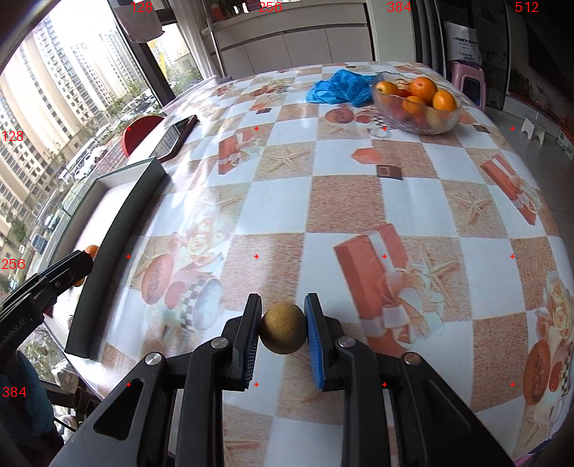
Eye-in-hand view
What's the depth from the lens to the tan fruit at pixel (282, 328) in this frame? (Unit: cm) Roughly 10cm.
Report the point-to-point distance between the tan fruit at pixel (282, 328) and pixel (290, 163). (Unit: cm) They're about 18cm apart.
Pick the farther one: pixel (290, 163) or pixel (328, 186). The more distant is pixel (290, 163).
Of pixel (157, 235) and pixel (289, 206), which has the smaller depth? I'd say pixel (289, 206).
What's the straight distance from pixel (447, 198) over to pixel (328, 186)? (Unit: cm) I get 11cm.
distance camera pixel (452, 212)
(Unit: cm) 15cm or so.
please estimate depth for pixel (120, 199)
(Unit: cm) It's about 30cm away.
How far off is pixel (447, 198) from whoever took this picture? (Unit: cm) About 15cm.
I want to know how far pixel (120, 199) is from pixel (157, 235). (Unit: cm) ~17cm
